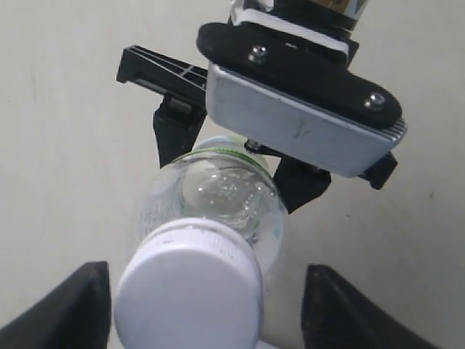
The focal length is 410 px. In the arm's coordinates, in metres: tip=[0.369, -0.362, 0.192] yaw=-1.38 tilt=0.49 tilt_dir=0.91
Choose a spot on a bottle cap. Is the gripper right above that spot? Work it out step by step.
Bottle cap: at (189, 308)
Spot straight below the gripper: (212, 294)
Gap right in the image ≈ 0.000 m
Gap up in the image ≈ 0.001 m
Image right, in the arm's axes = (cos(yaw), sin(yaw)) = (cos(-1.38), sin(-1.38)) = (0.190, -0.982)
Image up, in the arm's axes = (-sin(yaw), cos(yaw)) = (0.982, 0.190)
Move = gap right × image right + gap up × image up = 0.000 × (0.190, -0.982) + 0.001 × (0.982, 0.190) = (0.001, 0.000) m
New position = tip + move = (0.369, -0.362) + (0.001, 0.000) = (0.370, -0.362) m
Distance to move = √(0.001² + 0.000²) = 0.001 m
Lined up (within 0.02 m)? 0.001 < 0.02, so yes
